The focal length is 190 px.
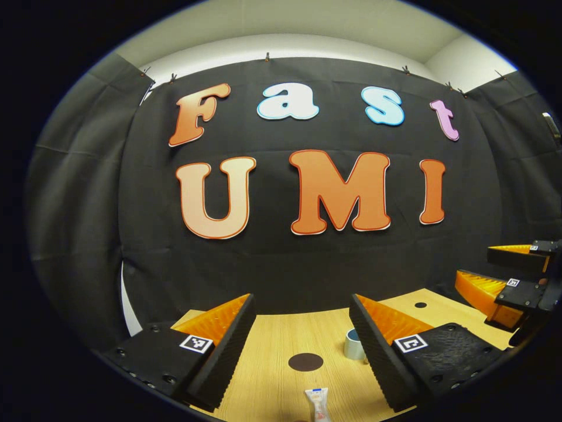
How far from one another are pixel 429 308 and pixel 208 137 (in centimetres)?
124.7

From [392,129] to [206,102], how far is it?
0.859 meters

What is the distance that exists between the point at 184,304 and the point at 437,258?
1213 mm

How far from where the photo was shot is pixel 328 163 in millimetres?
657

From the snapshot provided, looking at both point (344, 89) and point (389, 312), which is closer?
point (389, 312)

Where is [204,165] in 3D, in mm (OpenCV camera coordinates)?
(-304, -199, 670)

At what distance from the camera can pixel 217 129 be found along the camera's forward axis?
0.673 m

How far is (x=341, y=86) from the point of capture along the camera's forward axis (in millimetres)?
673

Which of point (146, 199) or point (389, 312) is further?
point (146, 199)

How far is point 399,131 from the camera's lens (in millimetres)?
661

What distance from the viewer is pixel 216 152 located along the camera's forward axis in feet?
2.199

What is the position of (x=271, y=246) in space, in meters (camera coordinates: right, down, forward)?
(-0.034, 0.145, 0.664)

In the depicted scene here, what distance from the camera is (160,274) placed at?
65.0 cm

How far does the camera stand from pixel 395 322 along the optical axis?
3.08 inches

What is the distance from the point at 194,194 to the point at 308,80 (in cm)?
76.8

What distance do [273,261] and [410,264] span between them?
0.596 metres

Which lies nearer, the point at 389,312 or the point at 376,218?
the point at 389,312

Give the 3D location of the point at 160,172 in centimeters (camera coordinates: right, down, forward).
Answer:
(-52.5, -18.6, 67.1)

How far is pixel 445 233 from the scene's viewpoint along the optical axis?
25.49 inches

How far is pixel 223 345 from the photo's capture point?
6.7cm

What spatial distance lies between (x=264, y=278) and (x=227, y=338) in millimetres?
631
